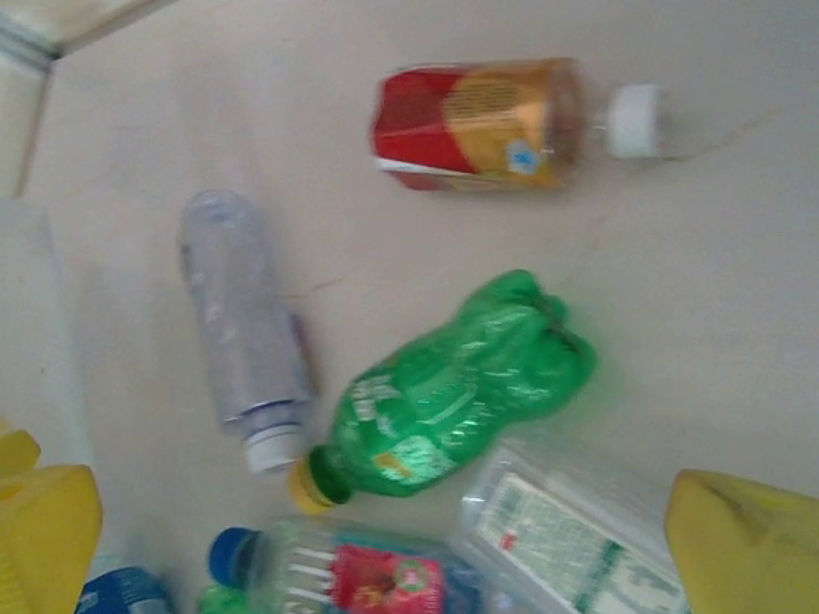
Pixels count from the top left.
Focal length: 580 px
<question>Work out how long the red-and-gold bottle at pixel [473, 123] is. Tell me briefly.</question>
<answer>13.1cm.</answer>
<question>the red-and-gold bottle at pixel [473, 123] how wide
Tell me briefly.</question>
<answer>Somewhere near 5.6cm.</answer>
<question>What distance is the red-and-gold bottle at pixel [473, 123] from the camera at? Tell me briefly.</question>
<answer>Around 25.7cm.</answer>
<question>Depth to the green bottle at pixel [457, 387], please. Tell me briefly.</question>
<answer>Around 23.3cm.</answer>
